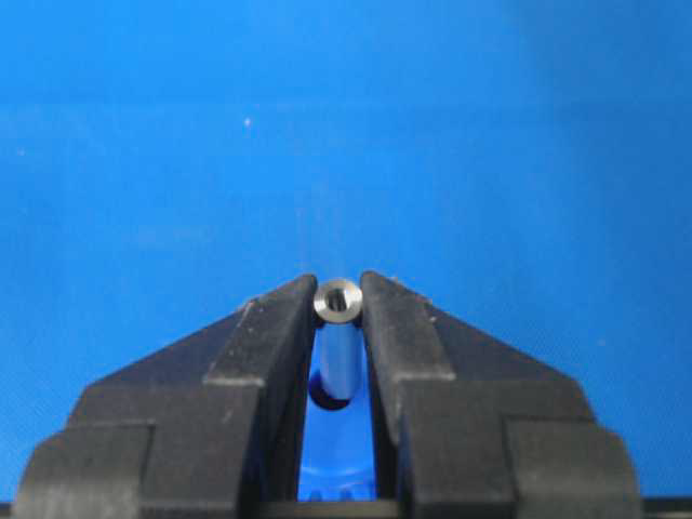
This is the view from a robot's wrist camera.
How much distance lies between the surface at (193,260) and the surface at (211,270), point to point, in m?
Straight line: 0.009 metres.
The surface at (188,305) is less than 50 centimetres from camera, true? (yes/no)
Yes
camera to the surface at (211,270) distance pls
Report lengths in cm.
Estimated at 26.6 centimetres.
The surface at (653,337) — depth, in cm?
Roughly 25.1 centimetres.
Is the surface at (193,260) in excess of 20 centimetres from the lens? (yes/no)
Yes
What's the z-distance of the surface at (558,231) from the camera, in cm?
The depth is 27.0 centimetres.
